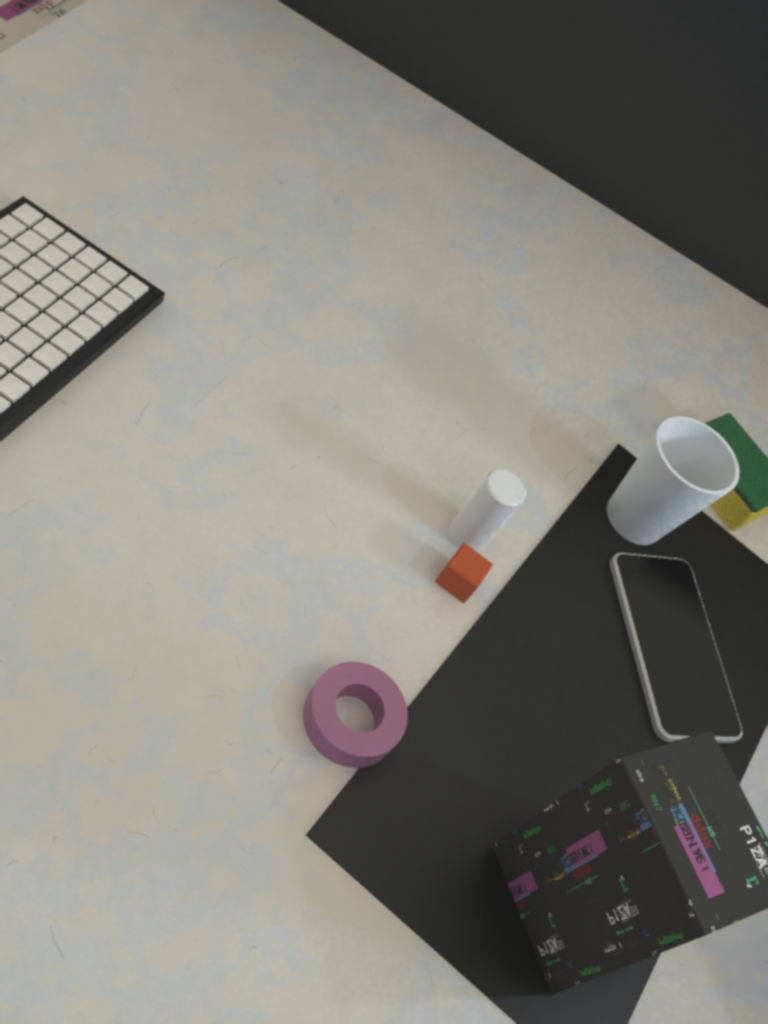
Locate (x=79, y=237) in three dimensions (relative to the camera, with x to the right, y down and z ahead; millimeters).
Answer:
(-227, -204, 783)

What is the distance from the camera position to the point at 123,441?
0.71 meters

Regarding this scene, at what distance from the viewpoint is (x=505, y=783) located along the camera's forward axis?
2.209 ft

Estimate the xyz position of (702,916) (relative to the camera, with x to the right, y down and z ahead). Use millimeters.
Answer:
(150, 191, 497)

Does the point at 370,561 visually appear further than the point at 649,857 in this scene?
Yes

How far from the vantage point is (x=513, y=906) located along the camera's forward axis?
0.63 metres

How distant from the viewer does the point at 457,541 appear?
2.507 ft

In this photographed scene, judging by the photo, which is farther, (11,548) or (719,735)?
(719,735)

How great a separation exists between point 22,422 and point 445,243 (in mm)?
438

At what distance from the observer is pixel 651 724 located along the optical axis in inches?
29.15

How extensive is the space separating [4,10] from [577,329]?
1.44 m

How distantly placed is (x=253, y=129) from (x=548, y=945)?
71.9cm

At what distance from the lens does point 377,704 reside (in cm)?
65.8

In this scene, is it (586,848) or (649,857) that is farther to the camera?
(586,848)

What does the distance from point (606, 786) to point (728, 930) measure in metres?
0.21

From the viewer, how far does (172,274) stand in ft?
2.67

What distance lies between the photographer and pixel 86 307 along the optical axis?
0.75m
